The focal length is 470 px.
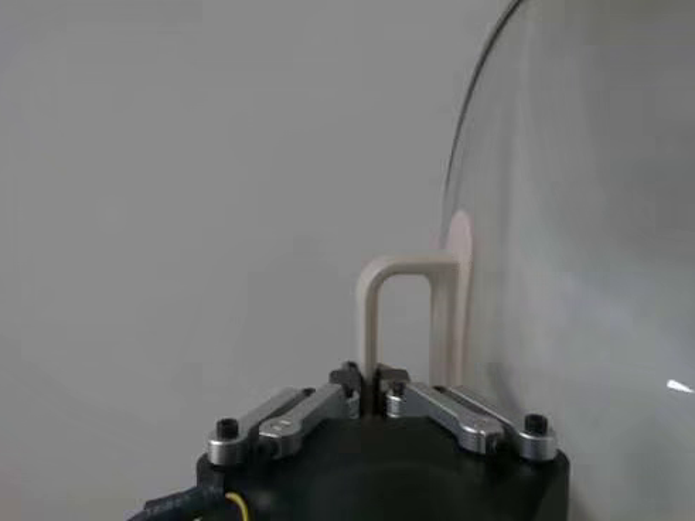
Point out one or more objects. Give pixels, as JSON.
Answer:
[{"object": "glass", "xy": [623, 241]}]

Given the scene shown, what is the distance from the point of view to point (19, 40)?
1.672ft

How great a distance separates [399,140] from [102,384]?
49.2 cm

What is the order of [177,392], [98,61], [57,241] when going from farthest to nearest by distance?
[177,392]
[57,241]
[98,61]

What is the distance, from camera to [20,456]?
62.6cm

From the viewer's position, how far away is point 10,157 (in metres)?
0.54

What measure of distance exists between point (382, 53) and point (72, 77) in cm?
34.9

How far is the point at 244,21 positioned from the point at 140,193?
0.23 m

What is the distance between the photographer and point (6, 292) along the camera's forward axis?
0.57 meters

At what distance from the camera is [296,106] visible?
1.744ft

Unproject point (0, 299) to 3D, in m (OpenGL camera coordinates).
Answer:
(-0.439, -0.049, -0.577)

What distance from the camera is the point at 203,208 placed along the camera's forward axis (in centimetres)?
55.5

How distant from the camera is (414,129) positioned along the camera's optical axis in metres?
0.54

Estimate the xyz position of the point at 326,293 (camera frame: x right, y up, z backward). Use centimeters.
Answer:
(-2.7, -4.2, -58.1)

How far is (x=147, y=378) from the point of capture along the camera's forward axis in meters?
0.60

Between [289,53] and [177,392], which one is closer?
[289,53]

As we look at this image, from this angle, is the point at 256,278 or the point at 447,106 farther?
the point at 256,278

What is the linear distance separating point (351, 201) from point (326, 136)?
81 millimetres
